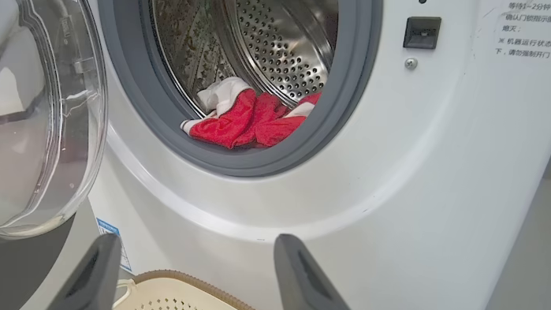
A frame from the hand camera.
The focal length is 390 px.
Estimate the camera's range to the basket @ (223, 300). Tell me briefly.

Close to 0.497 m.

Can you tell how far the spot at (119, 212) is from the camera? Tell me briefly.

Depth: 0.597 m.

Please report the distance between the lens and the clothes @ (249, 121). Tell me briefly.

Around 0.484 m.

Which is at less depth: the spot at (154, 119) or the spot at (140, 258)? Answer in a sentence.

The spot at (154, 119) is the nearer one.

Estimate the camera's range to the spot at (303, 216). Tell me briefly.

Close to 0.426 m.

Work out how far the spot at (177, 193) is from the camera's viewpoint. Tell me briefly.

Depth: 0.520 m.

